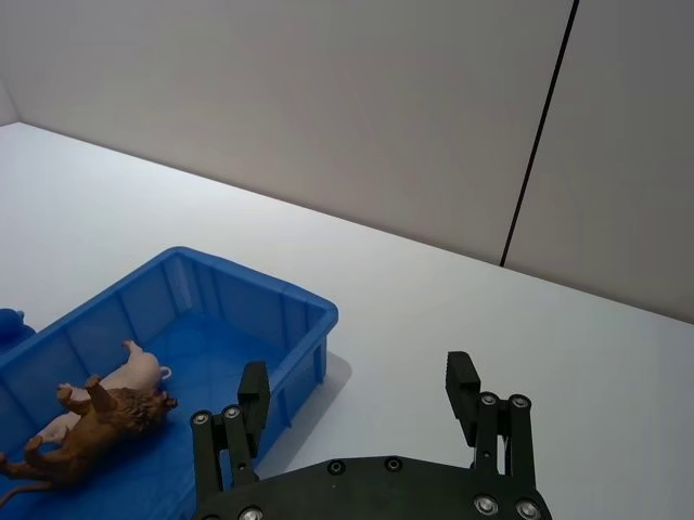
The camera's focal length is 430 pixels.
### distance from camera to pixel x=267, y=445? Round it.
Measured from the camera, pixel x=267, y=445 is 30 cm away.

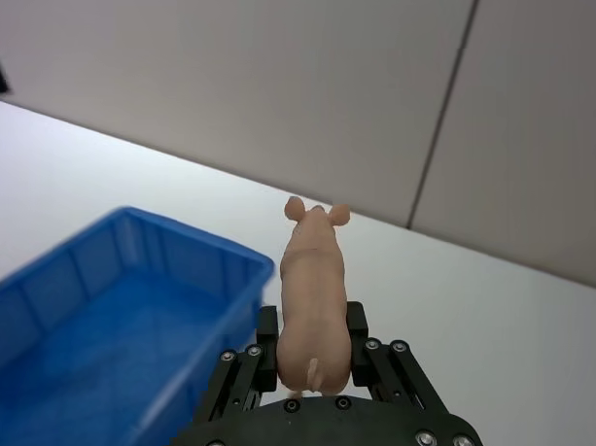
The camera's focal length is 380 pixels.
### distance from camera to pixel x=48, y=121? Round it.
Measured from the camera, pixel x=48, y=121 is 68 cm away.

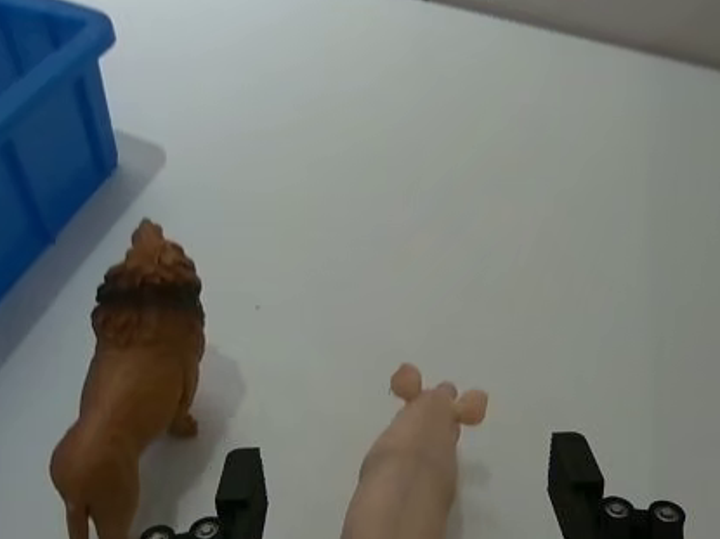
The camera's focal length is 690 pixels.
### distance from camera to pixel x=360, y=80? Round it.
Measured from the camera, pixel x=360, y=80 is 40 cm away.

